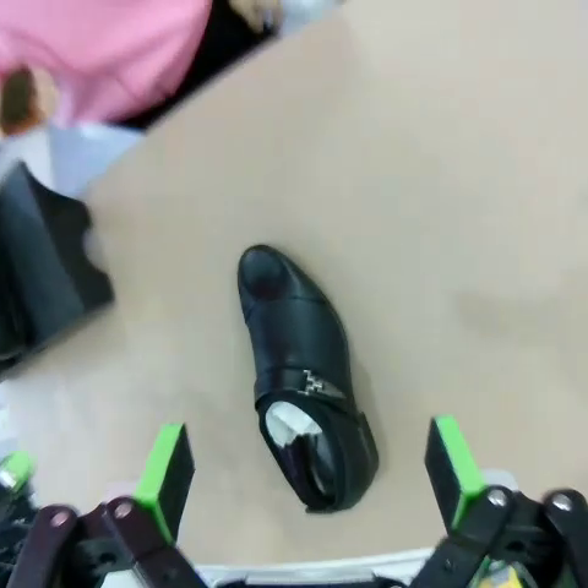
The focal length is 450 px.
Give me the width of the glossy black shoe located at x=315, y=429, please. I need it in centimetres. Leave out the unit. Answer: 9.1
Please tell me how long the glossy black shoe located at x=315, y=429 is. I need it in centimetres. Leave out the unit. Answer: 26.6
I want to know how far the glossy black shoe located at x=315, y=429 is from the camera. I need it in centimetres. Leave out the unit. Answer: 37.6
